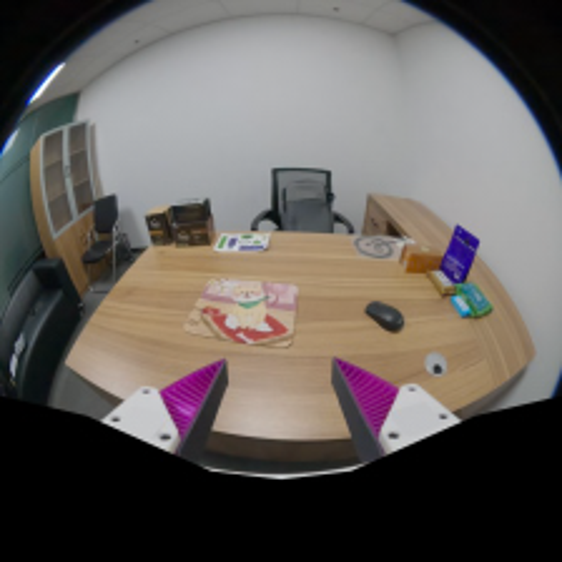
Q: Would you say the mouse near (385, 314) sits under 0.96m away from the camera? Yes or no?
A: yes
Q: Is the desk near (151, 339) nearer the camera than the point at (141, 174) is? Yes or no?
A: yes
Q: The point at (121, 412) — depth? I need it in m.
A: 0.065m
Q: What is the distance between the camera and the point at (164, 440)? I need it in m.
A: 0.058m
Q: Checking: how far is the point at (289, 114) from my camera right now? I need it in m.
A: 1.398m
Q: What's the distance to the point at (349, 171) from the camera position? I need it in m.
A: 1.677m
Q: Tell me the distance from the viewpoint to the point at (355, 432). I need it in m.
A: 0.089m
